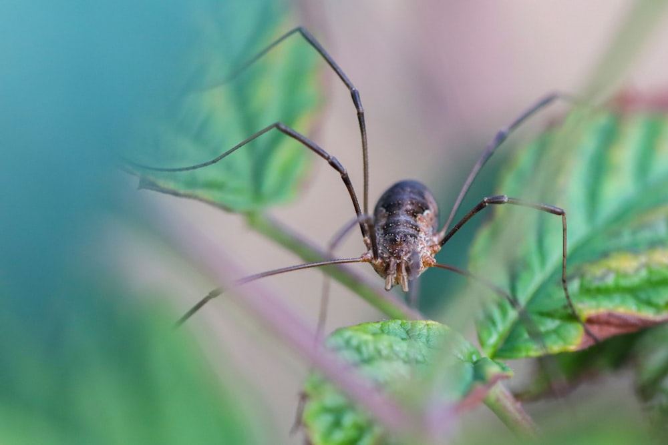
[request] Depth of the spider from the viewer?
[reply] Approx. 2.4 in
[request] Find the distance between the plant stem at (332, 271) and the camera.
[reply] Approx. 2.0 in
